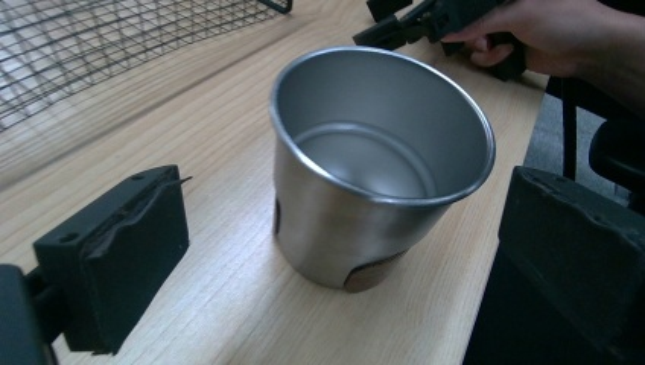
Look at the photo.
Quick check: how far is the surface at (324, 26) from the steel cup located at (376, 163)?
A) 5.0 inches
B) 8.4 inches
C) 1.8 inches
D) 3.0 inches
B
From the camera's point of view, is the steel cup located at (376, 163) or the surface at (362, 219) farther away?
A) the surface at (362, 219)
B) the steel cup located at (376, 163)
B
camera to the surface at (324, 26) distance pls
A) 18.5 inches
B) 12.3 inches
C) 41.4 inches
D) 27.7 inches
B
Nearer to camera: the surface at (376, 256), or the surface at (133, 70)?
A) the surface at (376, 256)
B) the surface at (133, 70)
A
